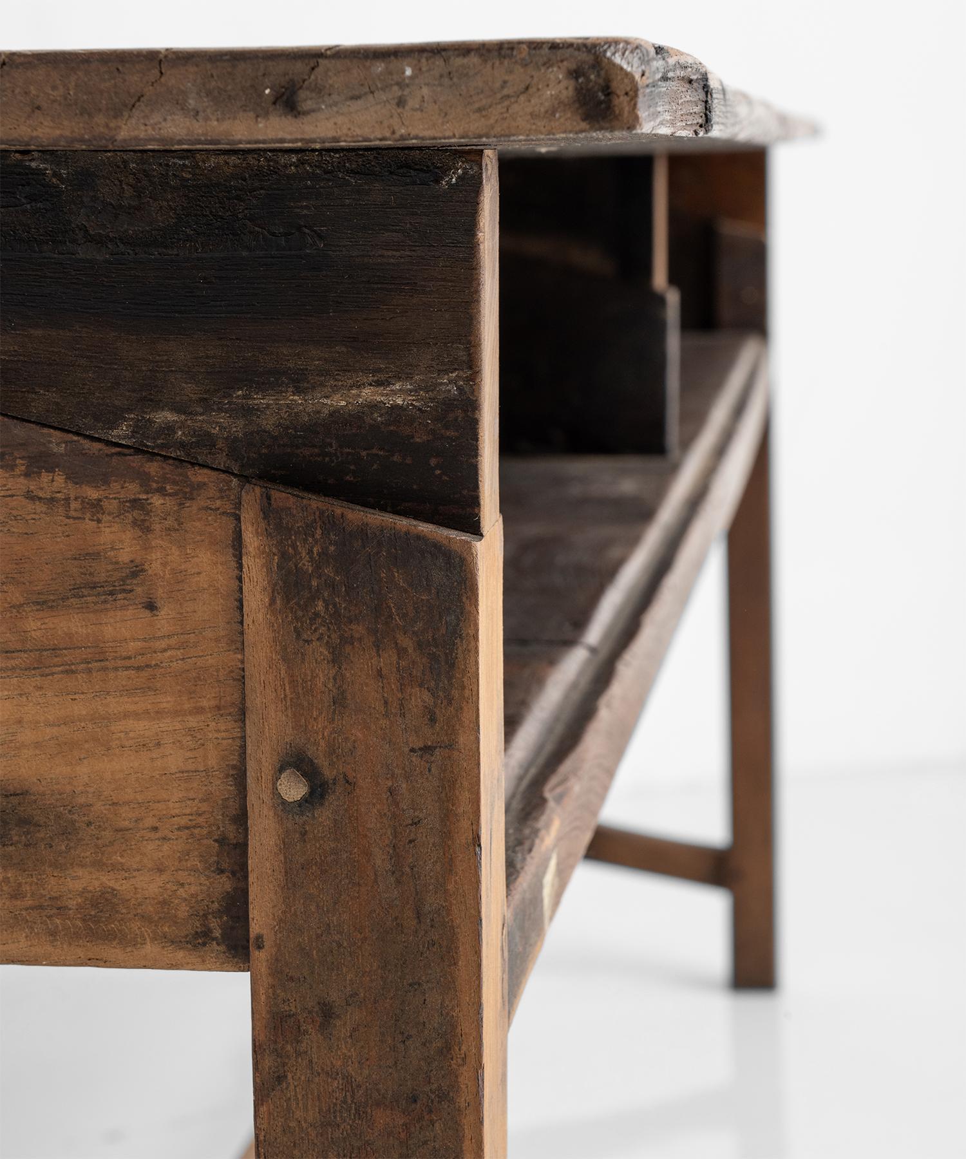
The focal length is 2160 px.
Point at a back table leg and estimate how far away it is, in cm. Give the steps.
Position in the image: (750, 736)
Edges: (750, 986), (764, 434)
Size in the image = sqrt((764 - 750)^2 + (986 - 434)^2) = 552 px
Actual size ≈ 50.0 cm
Depth = focal length * actual size / size in the image = 2160 * 50.0 / 552 = 195.7 cm
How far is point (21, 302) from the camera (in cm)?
83.4
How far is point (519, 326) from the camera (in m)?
1.504
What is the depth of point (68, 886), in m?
0.863
